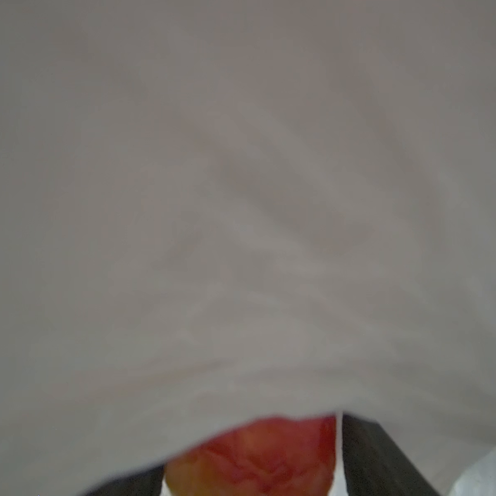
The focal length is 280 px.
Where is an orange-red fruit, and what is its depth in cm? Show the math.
Position in the image: (274, 457)
Edge pixels: (180, 456), (335, 456)
Size in the image = 335 − 180 = 155 px
True size ≈ 4.3 cm
Distance = focal length × true size / size in the image = 280 × 4.3 / 155 = 7.8 cm
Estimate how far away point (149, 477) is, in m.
0.07
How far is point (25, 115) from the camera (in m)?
0.15
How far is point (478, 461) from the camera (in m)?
0.11
